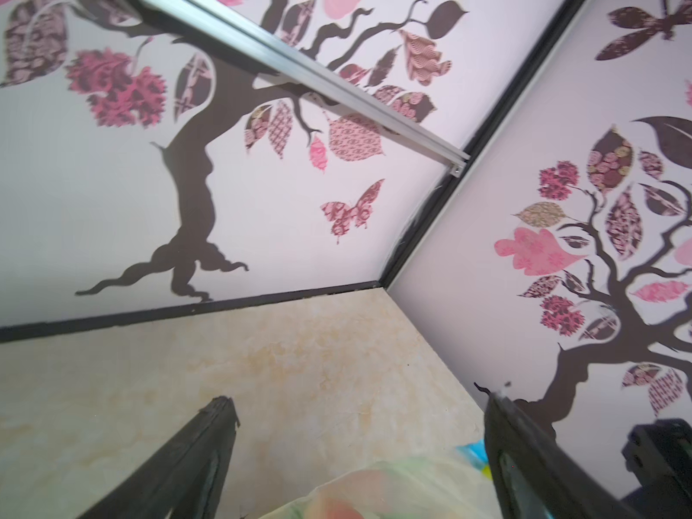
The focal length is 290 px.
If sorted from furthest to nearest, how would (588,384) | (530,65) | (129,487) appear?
(530,65) > (588,384) > (129,487)

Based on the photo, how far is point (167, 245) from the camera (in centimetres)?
47.1

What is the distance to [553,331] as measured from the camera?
0.66m

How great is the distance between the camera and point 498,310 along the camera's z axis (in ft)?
2.42

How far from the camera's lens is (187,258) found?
0.51 meters

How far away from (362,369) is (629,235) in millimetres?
599

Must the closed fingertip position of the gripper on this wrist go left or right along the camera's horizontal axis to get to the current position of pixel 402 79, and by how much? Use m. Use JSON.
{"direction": "right", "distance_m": 0.102}

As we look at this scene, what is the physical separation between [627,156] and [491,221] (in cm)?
28.3

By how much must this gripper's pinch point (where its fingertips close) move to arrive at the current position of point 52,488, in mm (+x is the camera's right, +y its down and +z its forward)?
(-290, 163, 209)

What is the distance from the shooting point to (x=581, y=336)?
2.036 ft

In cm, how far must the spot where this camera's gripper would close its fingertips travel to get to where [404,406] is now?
56.1

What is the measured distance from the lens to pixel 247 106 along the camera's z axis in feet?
1.33

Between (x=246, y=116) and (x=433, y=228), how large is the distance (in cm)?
61.6

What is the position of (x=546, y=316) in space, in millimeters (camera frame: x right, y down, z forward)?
(470, 124, 666)

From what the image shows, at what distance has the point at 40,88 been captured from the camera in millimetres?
287

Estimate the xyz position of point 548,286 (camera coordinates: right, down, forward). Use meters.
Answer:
(0.473, 0.059, 0.661)

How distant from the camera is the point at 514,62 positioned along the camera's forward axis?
2.108ft

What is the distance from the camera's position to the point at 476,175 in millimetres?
771

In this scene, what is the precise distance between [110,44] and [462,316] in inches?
33.03

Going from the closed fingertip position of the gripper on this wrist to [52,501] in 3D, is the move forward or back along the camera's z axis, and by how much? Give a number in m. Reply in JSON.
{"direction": "forward", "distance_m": 0.204}

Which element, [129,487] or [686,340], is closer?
[129,487]

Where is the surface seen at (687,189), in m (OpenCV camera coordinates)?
(0.631, -0.120, 0.504)

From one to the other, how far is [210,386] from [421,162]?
629 mm

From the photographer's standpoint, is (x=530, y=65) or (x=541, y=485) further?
(x=530, y=65)

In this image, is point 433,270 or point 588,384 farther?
point 433,270

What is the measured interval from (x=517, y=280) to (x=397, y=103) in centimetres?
49.2

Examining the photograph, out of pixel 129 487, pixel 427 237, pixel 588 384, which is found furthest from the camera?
pixel 427 237
